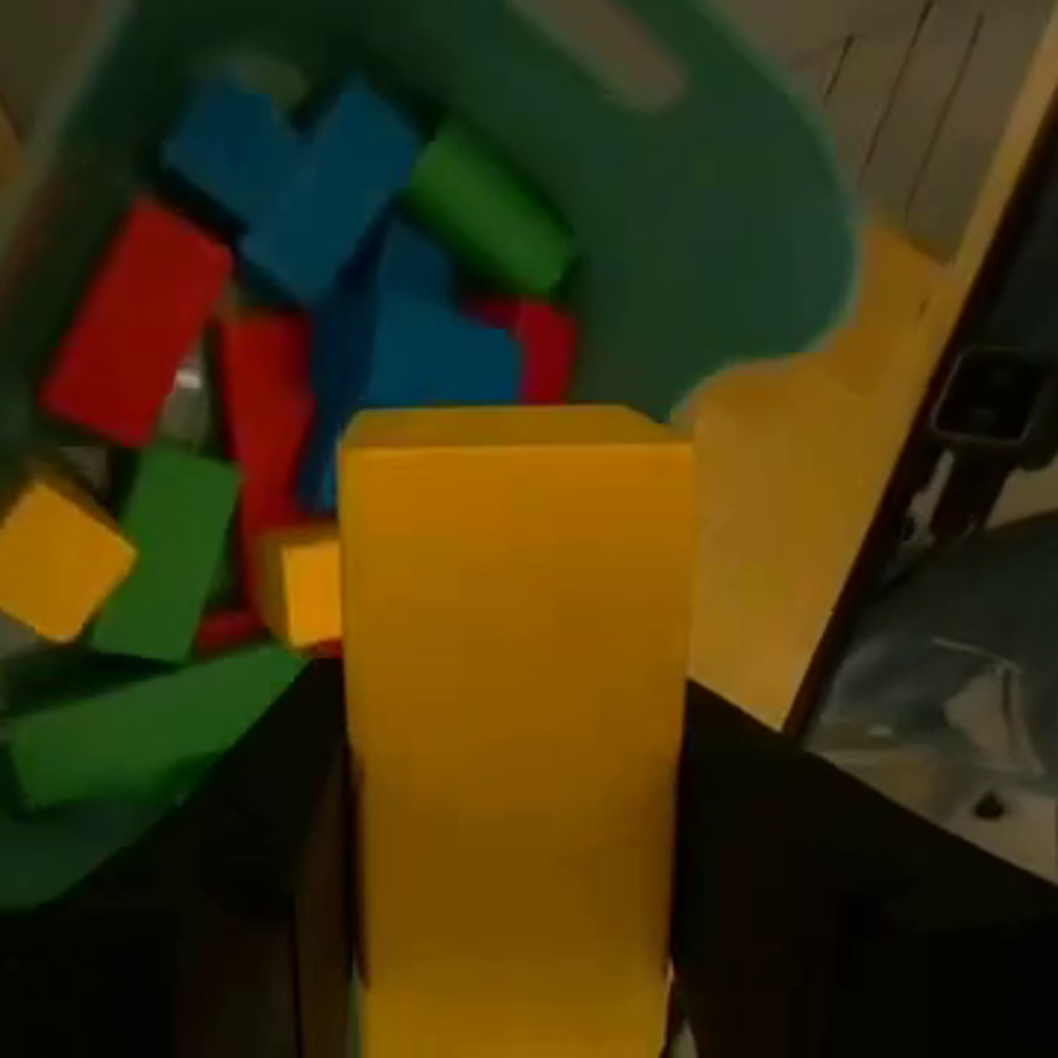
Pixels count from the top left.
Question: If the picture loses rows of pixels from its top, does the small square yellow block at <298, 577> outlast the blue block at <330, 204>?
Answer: Yes.

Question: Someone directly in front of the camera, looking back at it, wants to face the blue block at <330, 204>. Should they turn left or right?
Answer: Right.

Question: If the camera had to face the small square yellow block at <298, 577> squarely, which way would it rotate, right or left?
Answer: Left.

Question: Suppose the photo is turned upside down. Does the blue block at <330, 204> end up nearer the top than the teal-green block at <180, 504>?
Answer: No.

